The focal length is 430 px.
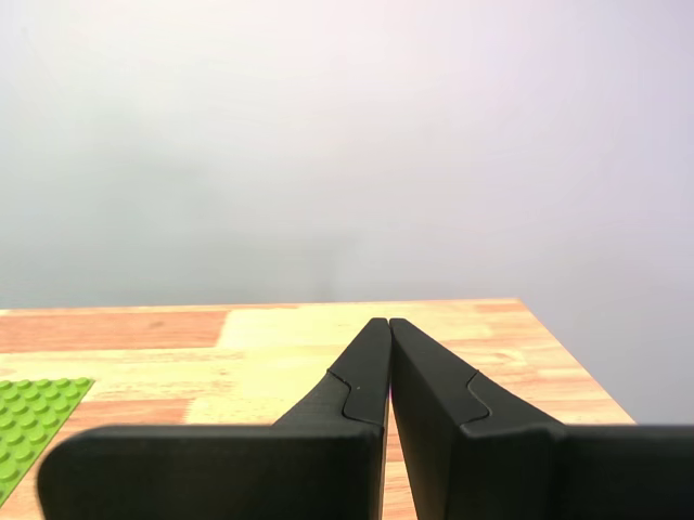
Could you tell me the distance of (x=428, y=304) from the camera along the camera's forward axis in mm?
525

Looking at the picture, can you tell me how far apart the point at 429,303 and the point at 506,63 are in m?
0.666

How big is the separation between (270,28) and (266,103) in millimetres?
146

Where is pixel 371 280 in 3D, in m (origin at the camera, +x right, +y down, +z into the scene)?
(0.044, 0.051, 1.100)

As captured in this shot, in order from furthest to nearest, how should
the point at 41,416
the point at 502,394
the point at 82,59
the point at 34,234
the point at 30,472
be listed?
the point at 34,234 → the point at 82,59 → the point at 41,416 → the point at 30,472 → the point at 502,394

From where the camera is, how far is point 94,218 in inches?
38.70

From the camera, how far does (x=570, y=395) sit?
372 mm

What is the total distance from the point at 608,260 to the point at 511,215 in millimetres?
308

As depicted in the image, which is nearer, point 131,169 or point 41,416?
point 41,416

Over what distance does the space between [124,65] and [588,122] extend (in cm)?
102.2

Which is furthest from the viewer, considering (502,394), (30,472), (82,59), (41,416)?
(82,59)

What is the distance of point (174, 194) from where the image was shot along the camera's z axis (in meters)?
0.979

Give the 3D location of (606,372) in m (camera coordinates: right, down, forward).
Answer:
(0.744, 0.331, 1.251)

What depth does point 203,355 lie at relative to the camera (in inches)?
16.64

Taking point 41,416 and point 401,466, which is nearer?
point 401,466

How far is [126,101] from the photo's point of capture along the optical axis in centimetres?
89.6

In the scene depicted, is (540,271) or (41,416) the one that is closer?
(41,416)

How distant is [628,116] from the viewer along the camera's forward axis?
0.981m

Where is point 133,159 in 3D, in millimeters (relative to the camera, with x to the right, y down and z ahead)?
(-488, -222, 942)

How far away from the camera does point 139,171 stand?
0.953m

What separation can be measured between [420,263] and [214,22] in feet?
2.312

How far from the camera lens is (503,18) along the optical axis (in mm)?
888

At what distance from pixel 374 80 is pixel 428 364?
3.061 ft
